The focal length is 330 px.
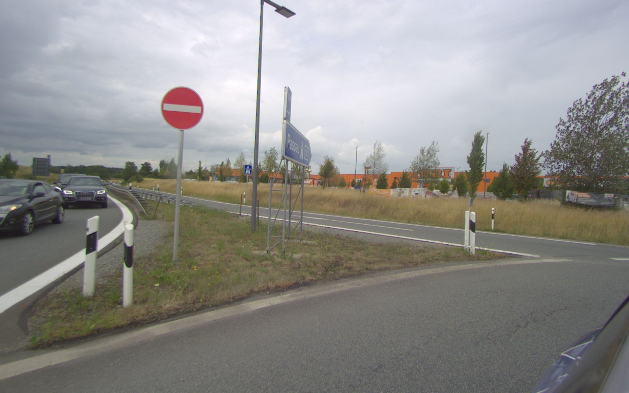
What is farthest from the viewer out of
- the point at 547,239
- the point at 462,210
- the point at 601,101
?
the point at 601,101

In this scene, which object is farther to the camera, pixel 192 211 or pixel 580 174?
pixel 580 174

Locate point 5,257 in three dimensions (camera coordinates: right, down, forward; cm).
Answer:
(-555, 114, 592)

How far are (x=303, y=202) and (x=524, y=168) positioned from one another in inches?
862

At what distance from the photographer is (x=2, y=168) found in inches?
2285

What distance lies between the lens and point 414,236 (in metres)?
10.3

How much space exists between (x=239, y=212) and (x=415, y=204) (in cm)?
1412

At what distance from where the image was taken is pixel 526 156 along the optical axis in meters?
32.2

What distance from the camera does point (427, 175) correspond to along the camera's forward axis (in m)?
36.5

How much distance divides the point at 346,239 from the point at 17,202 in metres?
8.70

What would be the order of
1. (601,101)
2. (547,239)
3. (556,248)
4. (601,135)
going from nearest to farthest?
(556,248)
(547,239)
(601,101)
(601,135)

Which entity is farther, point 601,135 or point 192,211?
point 601,135

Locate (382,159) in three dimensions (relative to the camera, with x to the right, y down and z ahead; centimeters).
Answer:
(1026, -459, 4639)

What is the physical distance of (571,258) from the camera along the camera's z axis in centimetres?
790

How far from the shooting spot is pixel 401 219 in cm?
1732

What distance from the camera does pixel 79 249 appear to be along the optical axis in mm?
6758

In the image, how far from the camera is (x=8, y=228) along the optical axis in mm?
7785

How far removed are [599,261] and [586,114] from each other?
2487cm

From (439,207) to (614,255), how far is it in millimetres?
13479

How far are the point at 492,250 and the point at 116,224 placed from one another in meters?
11.2

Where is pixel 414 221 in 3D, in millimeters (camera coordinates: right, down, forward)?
(5322, 1422, 16534)

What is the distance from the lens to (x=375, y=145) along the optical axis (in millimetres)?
47586
